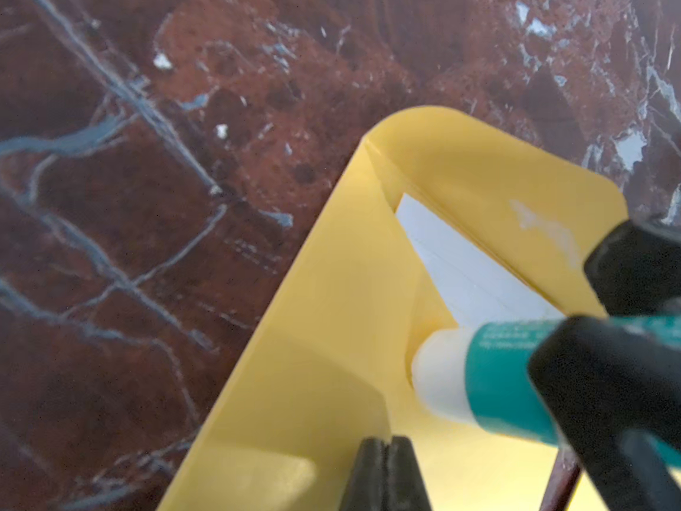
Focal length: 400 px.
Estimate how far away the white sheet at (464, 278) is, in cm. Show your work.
True size ≈ 2.0 cm
Edge pixels: (445, 304), (485, 253)
Size in pixels = sqrt((485 - 445)^2 + (304 - 253)^2) = 65 px
Depth = focal length * true size / size in pixels = 400 * 2.0 / 65 = 12.3 cm
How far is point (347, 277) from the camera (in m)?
0.095
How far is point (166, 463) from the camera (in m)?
0.077
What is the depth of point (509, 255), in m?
0.122
